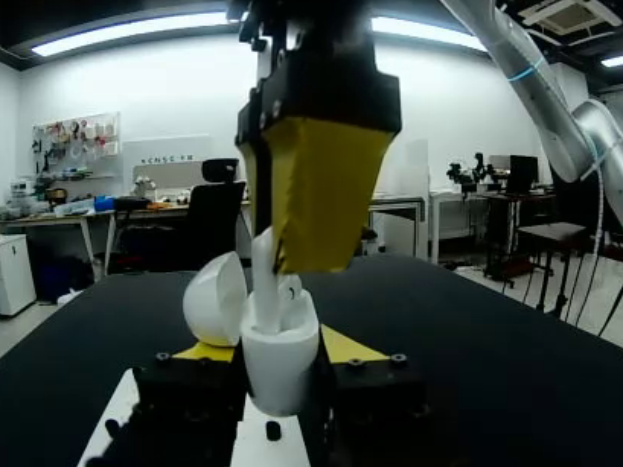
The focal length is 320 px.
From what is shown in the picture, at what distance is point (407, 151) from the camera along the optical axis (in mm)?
3029

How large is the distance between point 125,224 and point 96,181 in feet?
2.75

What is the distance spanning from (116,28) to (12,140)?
1881mm

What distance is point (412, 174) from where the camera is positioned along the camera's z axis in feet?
9.73

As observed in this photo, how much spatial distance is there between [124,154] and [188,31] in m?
1.46

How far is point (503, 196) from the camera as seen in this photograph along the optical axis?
2.25 metres

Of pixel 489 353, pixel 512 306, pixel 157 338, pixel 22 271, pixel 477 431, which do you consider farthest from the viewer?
pixel 22 271

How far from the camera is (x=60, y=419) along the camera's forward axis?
0.17 metres

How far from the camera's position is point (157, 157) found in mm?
2791

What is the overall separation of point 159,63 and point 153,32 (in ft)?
1.31

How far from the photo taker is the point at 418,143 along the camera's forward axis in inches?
113.02

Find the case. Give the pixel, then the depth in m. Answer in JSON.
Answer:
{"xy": [279, 361], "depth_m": 0.085}

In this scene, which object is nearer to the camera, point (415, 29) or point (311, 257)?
point (311, 257)

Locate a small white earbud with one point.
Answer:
[267, 260]

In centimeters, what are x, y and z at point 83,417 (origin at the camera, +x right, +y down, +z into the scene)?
(-18.8, 16.4, 18.8)

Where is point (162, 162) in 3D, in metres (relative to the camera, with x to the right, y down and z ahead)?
(-1.436, -0.679, 2.810)

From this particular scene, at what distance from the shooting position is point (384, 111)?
6.8cm

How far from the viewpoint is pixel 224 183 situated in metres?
2.02

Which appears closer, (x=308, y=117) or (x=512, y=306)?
(x=308, y=117)
